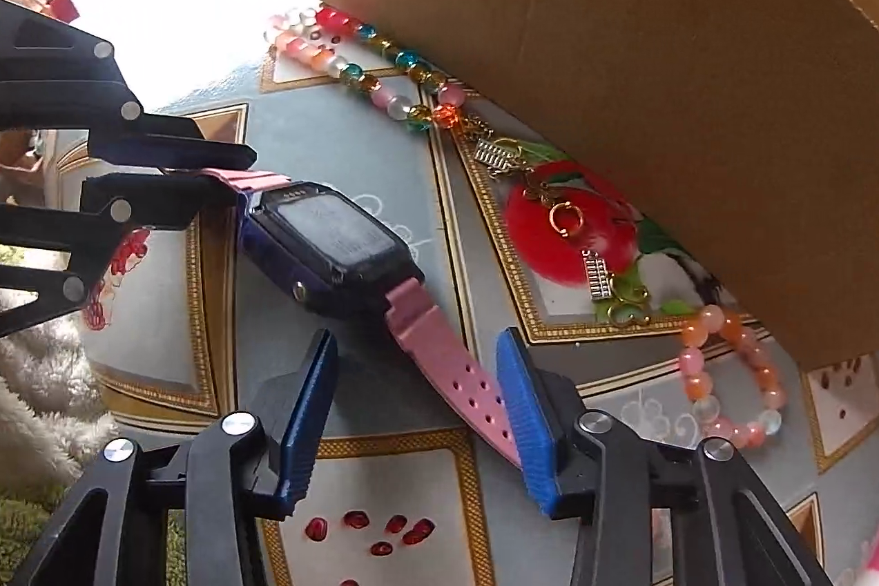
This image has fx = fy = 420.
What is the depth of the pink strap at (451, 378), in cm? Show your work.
Real size ≈ 1.3 cm
Opposite edges: (437, 390), (476, 361)
Size in the image = √((476 − 437)² + (390 − 361)²) = 49 px
Depth = focal length × real size ÷ size in the image = 420 × 1.3 ÷ 49 = 11.1 cm
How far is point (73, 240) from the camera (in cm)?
9.2
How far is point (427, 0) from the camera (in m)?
0.124
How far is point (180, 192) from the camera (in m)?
0.121
